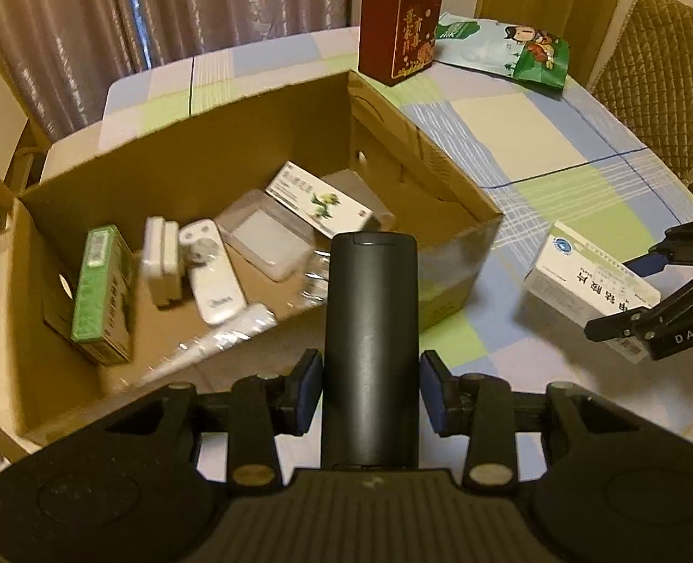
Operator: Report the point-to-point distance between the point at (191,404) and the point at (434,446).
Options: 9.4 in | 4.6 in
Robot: 9.4 in
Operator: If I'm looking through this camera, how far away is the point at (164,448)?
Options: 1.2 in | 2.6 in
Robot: 2.6 in
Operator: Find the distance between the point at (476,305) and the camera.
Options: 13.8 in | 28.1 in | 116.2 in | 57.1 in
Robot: 13.8 in
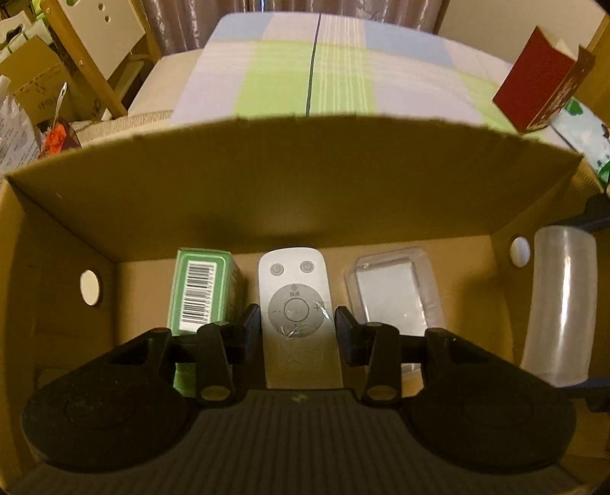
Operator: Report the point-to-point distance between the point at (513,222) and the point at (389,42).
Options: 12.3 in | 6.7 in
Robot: 12.3 in
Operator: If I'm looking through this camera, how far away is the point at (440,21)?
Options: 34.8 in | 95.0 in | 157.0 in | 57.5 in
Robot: 34.8 in
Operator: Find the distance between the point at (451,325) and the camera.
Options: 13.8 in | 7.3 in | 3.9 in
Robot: 7.3 in
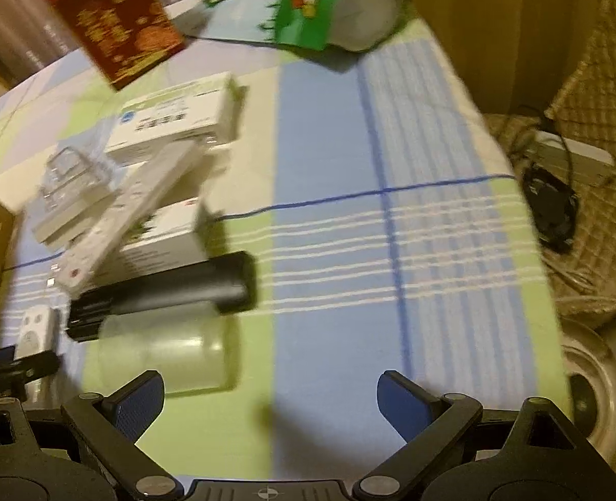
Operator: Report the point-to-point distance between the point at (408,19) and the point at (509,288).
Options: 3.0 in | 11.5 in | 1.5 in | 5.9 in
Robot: 11.5 in
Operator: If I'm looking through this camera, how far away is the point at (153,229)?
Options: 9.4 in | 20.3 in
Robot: 9.4 in
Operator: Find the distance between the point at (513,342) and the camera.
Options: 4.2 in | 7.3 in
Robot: 7.3 in
